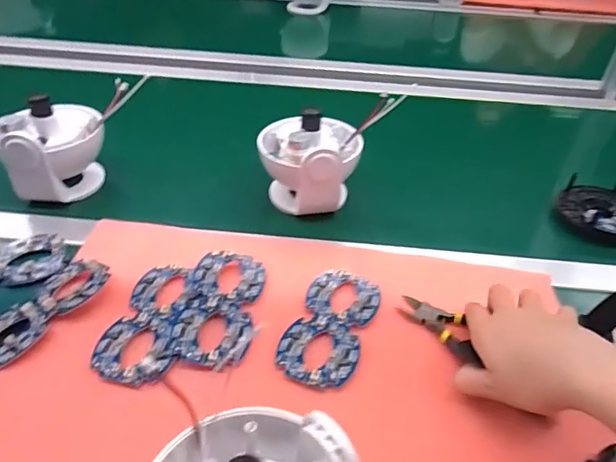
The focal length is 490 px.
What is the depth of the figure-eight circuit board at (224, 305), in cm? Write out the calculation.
Opposite edges: (214, 251), (214, 368)
True size ≈ 10.5 cm
Apparent size = 368 - 251 = 117 px
Depth = focal length * true size / apparent size = 490 * 10.5 / 117 = 44.0 cm
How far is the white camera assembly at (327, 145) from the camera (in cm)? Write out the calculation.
Opposite edges: (259, 133), (407, 98)
True size ≈ 17.9 cm
Apparent size = sqrt((407 - 259)^2 + (133 - 98)^2) = 152 px
Depth = focal length * true size / apparent size = 490 * 17.9 / 152 = 57.7 cm
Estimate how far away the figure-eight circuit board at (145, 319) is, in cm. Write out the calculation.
Opposite edges: (188, 269), (113, 382)
True size ≈ 11.9 cm
Apparent size = sqrt((188 - 113)^2 + (382 - 269)^2) = 136 px
Depth = focal length * true size / apparent size = 490 * 11.9 / 136 = 42.9 cm
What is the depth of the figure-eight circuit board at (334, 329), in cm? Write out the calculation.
Opposite edges: (349, 273), (305, 385)
True size ≈ 10.7 cm
Apparent size = sqrt((349 - 305)^2 + (385 - 273)^2) = 120 px
Depth = focal length * true size / apparent size = 490 * 10.7 / 120 = 43.7 cm
